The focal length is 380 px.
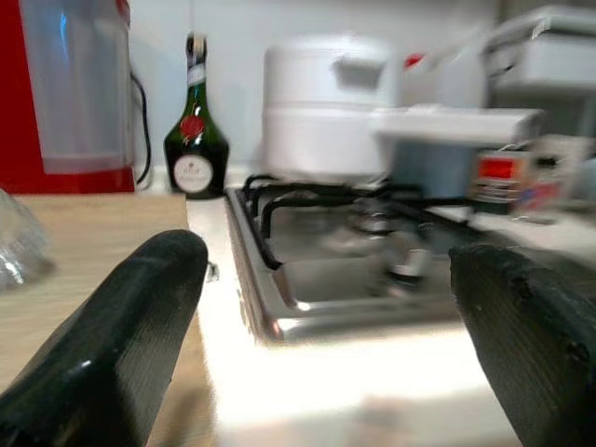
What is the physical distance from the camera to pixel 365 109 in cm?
45.8

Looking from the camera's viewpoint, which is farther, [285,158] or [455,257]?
[285,158]

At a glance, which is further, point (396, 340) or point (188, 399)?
point (396, 340)

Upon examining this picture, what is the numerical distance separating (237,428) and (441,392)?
95mm

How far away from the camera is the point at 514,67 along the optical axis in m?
0.625

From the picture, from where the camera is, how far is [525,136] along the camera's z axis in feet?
1.189

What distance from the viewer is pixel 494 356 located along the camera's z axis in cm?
8.1

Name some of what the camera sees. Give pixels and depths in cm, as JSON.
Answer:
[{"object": "red seal", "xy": [192, 125], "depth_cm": 56.0}]

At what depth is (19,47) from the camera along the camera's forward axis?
1.331ft

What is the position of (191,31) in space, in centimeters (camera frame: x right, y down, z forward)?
(-17.2, -30.8, 62.0)

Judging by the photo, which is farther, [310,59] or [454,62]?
[454,62]

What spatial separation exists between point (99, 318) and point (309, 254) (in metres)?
0.265

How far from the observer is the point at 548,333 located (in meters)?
0.064

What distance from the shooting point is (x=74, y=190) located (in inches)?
18.07

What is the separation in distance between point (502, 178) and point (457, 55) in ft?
0.632

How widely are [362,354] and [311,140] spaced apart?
320mm

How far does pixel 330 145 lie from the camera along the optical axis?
464 mm

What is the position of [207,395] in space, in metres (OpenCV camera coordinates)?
(-0.038, 0.075, 0.160)
